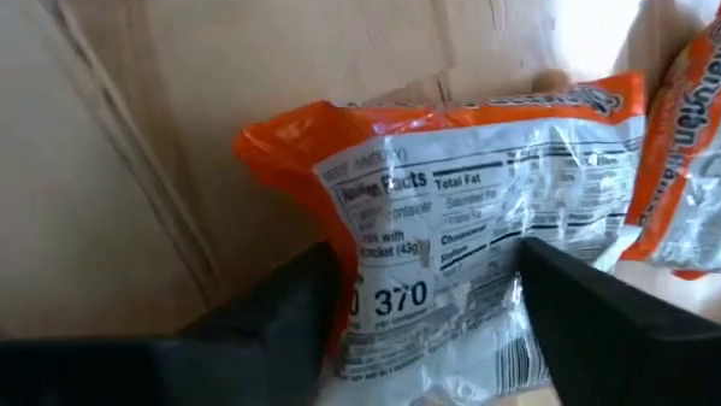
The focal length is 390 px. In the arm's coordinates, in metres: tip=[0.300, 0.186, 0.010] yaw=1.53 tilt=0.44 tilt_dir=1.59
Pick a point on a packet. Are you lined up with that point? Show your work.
Packet: at (426, 182)
Spot straight below the gripper: (430, 255)
Error right in the picture ≈ -0.010 m
Error up in the picture ≈ 0.028 m
Picture right, in the arm's axes = (cos(yaw), sin(yaw)) = (cos(1.53), sin(1.53)) = (0.041, 0.999)
Picture up, in the arm's axes = (-sin(yaw), cos(yaw)) = (-0.999, 0.041)
Move = error right × picture right + error up × picture up = -0.010 × (0.041, 0.999) + 0.028 × (-0.999, 0.041) = (-0.028, -0.009) m
New position = tip + move = (0.300, 0.186) + (-0.028, -0.009) = (0.272, 0.177) m
Length of the move = √((-0.028)² + (-0.009)²) = 0.029 m
Lined up (within 0.02 m)? 0.029 ≥ 0.02, so no
